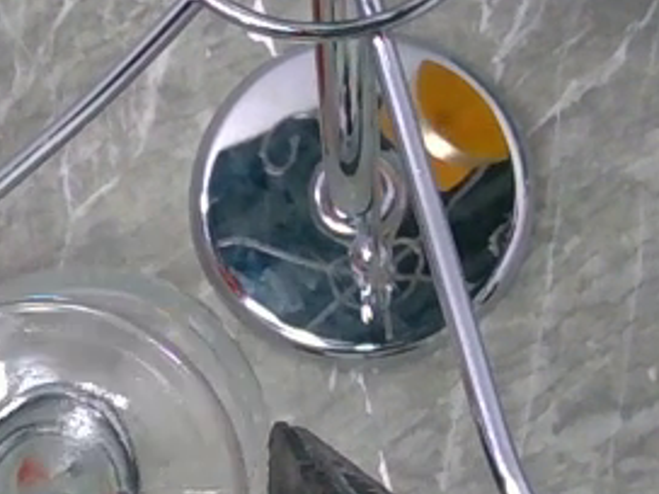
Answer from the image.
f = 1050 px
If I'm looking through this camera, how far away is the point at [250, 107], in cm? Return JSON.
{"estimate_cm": 47.1}
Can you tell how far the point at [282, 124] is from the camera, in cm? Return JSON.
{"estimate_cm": 46.9}
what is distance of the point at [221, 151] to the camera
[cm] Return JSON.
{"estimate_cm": 46.9}
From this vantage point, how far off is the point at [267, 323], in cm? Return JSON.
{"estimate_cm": 46.1}
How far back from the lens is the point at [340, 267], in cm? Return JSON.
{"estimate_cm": 46.0}
